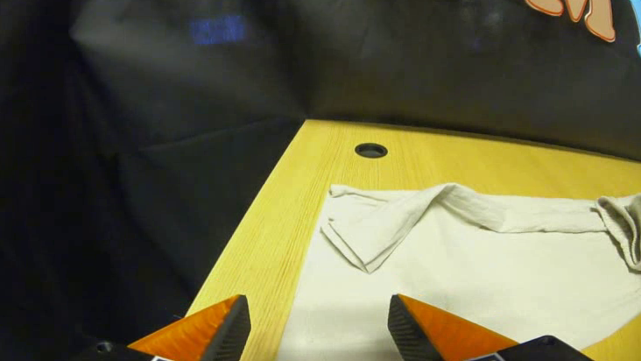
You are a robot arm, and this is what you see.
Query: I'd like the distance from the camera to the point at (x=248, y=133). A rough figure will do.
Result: 554 millimeters
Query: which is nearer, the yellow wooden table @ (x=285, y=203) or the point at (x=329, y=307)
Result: The point at (x=329, y=307)
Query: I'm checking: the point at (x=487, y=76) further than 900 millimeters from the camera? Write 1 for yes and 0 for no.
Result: 0
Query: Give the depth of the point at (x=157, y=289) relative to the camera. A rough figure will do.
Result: 558 millimeters
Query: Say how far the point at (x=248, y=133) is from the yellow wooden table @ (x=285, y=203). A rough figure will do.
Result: 286 millimeters
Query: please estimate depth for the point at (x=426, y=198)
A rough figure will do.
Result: 284 millimeters
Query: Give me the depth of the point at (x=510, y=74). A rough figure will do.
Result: 419 millimeters
